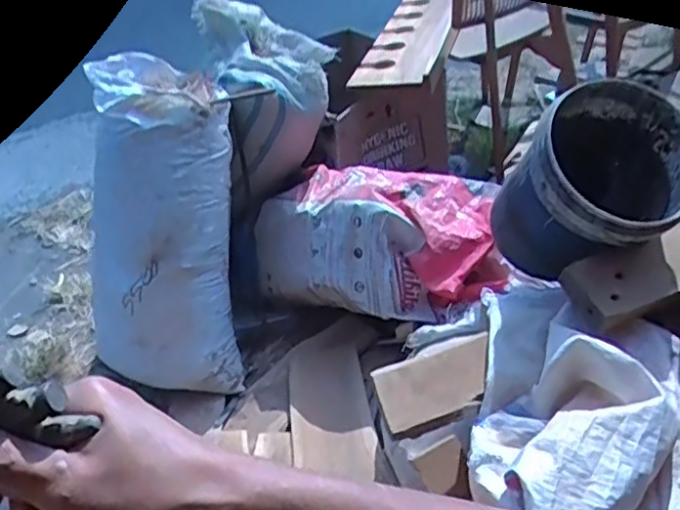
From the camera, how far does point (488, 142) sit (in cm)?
255.7

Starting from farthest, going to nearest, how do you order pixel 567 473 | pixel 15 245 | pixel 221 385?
pixel 15 245 → pixel 221 385 → pixel 567 473

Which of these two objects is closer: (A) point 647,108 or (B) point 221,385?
(A) point 647,108

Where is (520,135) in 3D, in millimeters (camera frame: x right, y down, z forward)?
(758, -503, 2772)

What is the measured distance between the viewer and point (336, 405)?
1.635 m

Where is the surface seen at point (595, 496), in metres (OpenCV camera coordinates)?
(0.367, 0.347, 0.947)

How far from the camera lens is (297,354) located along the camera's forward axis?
1.689 metres

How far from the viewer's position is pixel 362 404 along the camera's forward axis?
1618 mm

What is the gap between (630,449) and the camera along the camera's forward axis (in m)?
0.981

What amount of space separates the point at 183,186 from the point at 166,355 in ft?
1.365

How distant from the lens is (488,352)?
118.0 centimetres

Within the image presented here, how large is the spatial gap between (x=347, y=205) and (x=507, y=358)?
0.659 m

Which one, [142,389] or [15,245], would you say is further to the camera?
[15,245]

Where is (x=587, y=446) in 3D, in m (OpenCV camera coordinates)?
(0.369, 0.285, 0.984)

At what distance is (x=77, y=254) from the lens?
7.411 ft

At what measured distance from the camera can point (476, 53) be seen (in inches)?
92.16

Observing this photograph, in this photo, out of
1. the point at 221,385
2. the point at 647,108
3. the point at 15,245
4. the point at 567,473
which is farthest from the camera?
the point at 15,245

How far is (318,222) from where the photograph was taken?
1.702 m

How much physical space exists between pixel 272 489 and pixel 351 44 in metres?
2.405

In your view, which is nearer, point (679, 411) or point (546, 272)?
point (679, 411)

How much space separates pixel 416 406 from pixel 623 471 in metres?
0.342

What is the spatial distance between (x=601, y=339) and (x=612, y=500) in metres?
0.260

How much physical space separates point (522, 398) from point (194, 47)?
1247 mm
